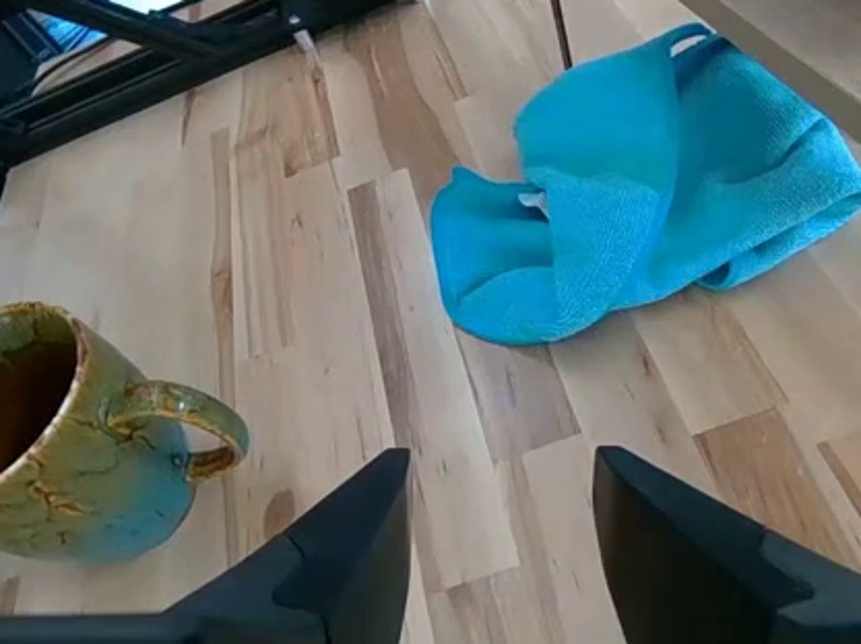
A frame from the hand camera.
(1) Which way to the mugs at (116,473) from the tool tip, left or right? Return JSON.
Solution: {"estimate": "left"}
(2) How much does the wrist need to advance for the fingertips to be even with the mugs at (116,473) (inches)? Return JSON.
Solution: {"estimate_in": 6.0}
